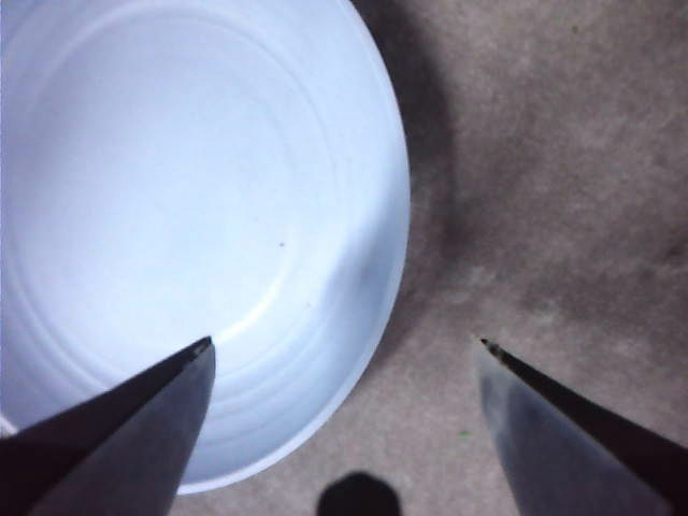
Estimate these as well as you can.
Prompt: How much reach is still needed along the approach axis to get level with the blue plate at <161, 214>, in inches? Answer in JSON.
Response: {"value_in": 2.4}

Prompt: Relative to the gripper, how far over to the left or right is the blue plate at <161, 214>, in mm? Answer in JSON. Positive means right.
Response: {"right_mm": -72}

